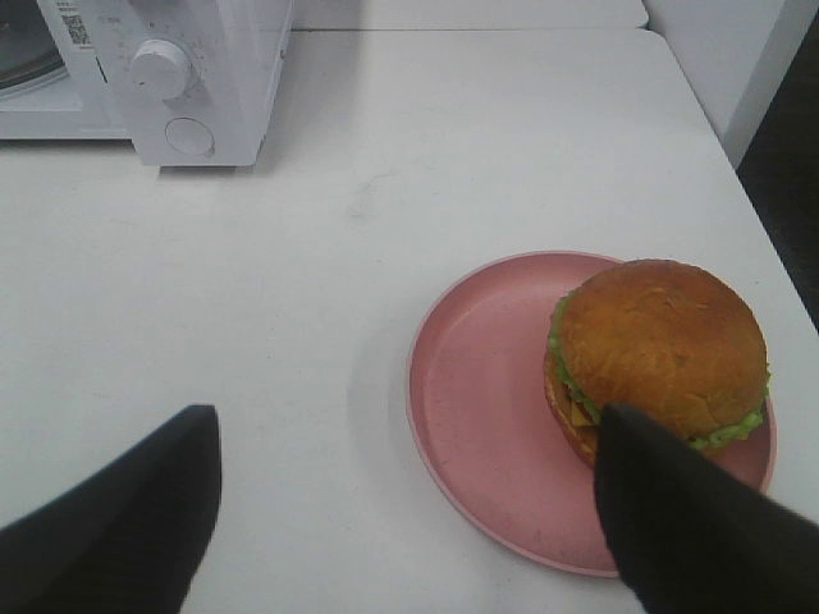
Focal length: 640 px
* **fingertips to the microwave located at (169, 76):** 15.5 cm left, 4.8 cm up and 35.9 cm forward
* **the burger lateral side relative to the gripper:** right
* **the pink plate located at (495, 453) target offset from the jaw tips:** 5.3 cm right, 14.8 cm down and 20.2 cm forward
